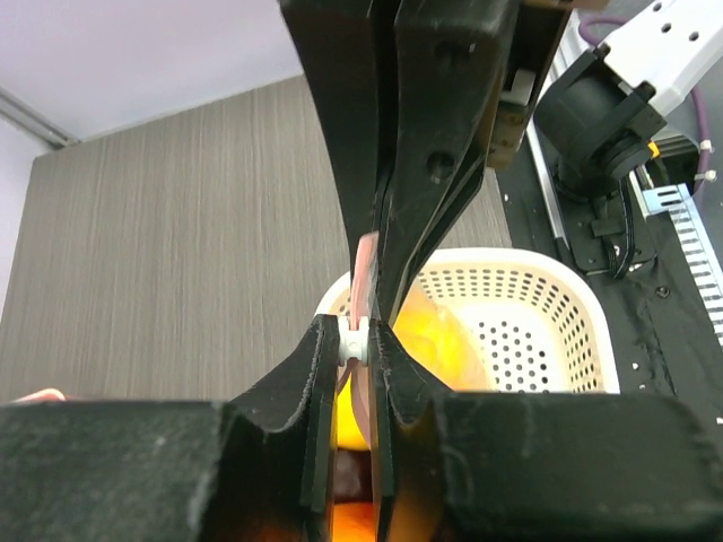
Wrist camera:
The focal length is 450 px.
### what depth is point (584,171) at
Point (584,171) sits about 35.6 centimetres away.

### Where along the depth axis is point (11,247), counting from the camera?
It's 66.4 centimetres away.

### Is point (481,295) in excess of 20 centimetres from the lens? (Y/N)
Y

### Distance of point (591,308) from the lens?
33.4 centimetres from the camera.

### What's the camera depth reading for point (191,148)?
Approximately 63.0 centimetres.

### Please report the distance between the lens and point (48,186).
69.2 centimetres from the camera.

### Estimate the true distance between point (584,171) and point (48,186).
Looks like 75.7 centimetres.

